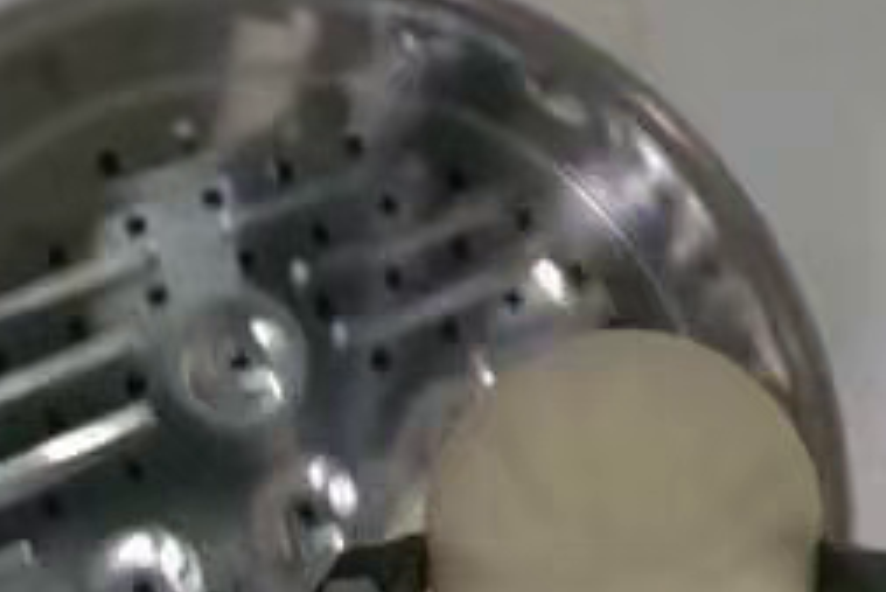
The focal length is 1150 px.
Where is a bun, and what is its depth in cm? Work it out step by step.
Position in the image: (621, 502)
Opposite edges: (428, 500), (821, 500)
Apparent size = 821 - 428 = 393 px
Actual size ≈ 7.8 cm
Depth = focal length × actual size / apparent size = 1150 × 7.8 / 393 = 22.8 cm
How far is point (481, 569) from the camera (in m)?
0.226
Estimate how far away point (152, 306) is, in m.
0.356
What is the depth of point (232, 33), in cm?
34.0
